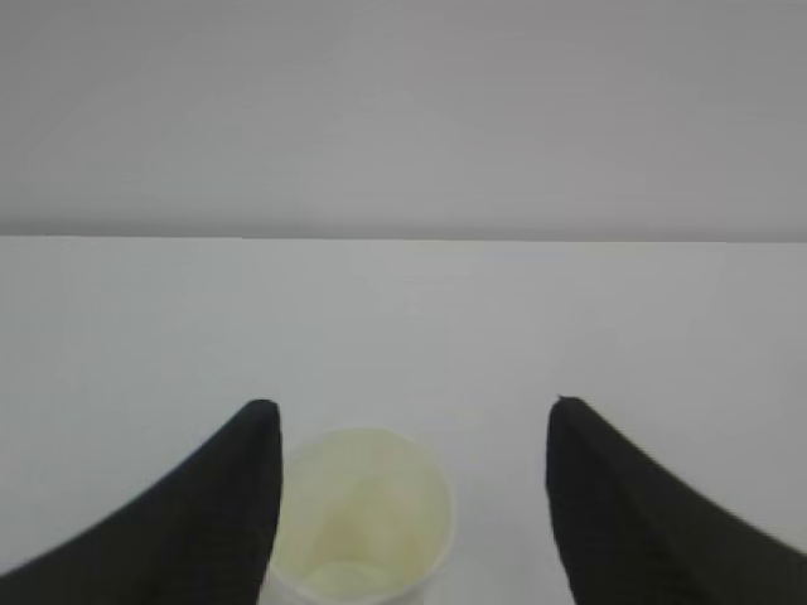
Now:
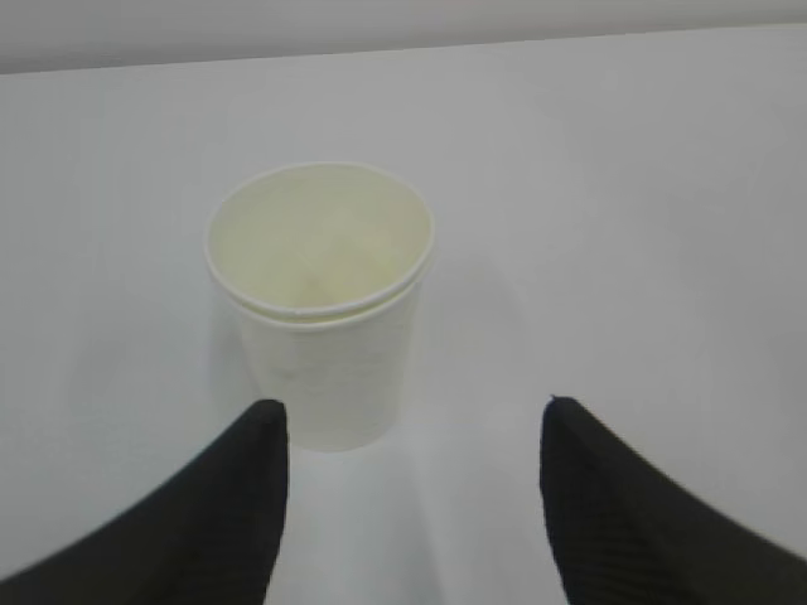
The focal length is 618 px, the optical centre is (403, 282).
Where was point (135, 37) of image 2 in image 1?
[195, 212]
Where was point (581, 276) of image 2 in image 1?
hidden
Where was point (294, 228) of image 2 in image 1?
[324, 483]
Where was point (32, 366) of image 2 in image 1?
hidden
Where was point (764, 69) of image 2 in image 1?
[767, 295]
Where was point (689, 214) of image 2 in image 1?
[689, 456]
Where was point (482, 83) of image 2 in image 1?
[503, 286]
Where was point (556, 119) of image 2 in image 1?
[569, 333]
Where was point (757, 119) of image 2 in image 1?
[757, 351]
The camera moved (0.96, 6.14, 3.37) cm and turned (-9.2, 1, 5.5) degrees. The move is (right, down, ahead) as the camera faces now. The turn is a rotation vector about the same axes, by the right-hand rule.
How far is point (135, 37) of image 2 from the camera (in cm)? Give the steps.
In image 1: (195, 212)
Lens distortion: small
Without the rotation = (195, 212) rotated by (9.2, -1, -5.5) degrees = (166, 130)
Parallax in y = 130 − 37 = 93 px
Pixels from centre = 130 − 282 = -152 px
Depth = (focal length × move down − pixels from centre × move ahead) ÷ parallax = (618 × 6.14 − (-152) × 3.37) ÷ 93 = (3794.52 − (-512.24)) ÷ 93 = 4306.76 ÷ 93 = 46.3 cm
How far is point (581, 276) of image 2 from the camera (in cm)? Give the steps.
In image 1: hidden, so can't triangulate
Depth ≈ 29.9 cm
